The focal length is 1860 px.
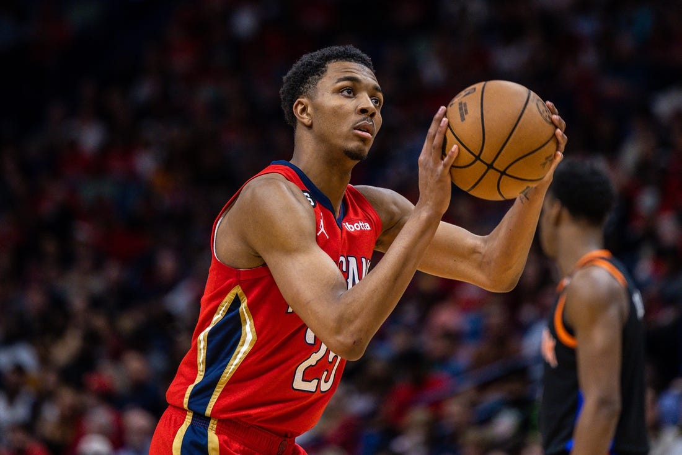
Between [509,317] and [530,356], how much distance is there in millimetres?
1239

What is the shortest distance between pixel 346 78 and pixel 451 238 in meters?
1.09

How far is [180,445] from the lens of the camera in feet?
23.9

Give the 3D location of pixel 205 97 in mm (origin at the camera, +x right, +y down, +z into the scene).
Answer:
(-2026, -1947, 27812)

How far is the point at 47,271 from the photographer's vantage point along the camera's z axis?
24.4 meters

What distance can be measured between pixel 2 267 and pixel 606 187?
16580 millimetres

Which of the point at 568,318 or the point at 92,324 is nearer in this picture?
the point at 568,318

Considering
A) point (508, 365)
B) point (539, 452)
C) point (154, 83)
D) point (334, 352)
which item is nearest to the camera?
point (334, 352)

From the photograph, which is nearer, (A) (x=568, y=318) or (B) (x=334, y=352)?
(B) (x=334, y=352)

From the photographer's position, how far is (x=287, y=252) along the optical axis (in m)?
6.79

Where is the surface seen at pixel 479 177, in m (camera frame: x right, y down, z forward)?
(0.54, -0.19, 7.18)

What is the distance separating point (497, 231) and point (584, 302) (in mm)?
561

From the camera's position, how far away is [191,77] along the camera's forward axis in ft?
94.9

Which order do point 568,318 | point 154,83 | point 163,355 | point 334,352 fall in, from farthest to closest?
point 154,83
point 163,355
point 568,318
point 334,352

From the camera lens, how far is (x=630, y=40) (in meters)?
21.7

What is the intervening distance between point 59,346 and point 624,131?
23.0 ft

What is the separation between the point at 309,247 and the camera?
6.77 m

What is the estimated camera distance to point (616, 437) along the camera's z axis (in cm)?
853

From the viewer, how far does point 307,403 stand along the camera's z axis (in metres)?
7.55

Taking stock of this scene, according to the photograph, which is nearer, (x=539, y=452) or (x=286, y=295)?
(x=286, y=295)

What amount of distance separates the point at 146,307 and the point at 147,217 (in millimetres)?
2825

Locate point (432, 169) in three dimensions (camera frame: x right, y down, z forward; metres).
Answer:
(0.33, -0.21, 6.79)

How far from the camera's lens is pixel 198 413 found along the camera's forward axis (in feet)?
24.2
